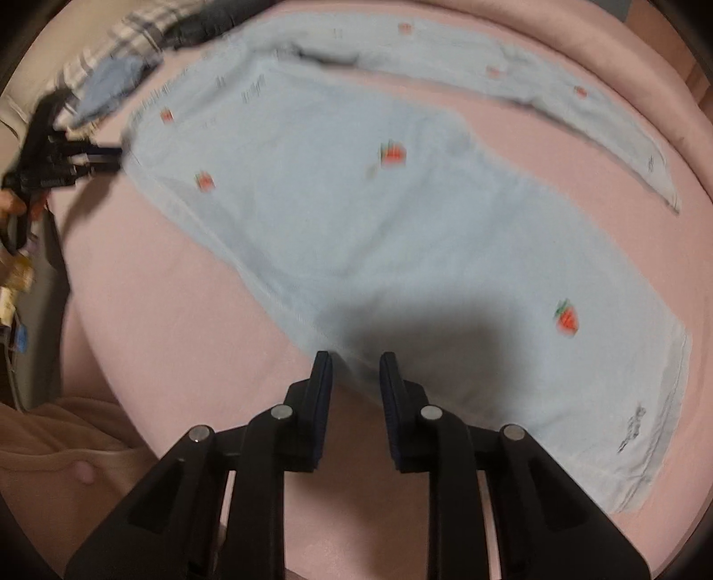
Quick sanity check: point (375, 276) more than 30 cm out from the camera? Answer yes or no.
no
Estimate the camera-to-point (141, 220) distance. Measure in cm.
17.1 cm
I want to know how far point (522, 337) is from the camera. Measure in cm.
12.5 cm
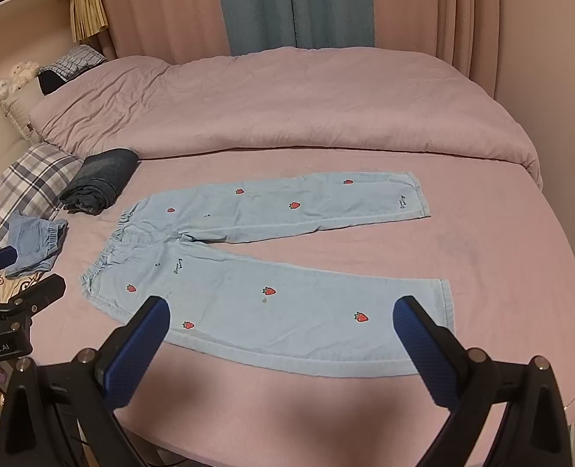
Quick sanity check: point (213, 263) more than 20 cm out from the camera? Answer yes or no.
yes
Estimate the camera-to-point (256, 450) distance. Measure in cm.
24.8 cm
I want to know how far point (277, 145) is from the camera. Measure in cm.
65.1 cm
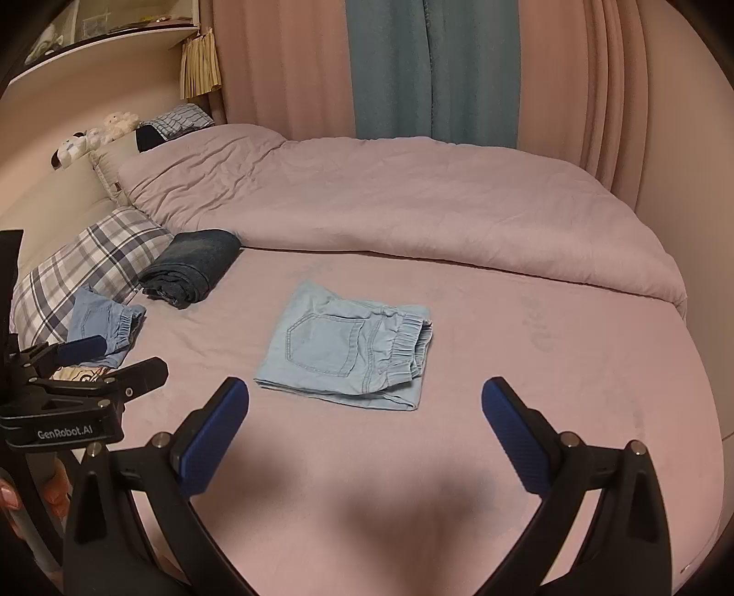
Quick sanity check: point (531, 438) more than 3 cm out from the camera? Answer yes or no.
yes
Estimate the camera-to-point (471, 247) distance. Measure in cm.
52.2 cm
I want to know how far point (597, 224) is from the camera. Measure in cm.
51.5 cm
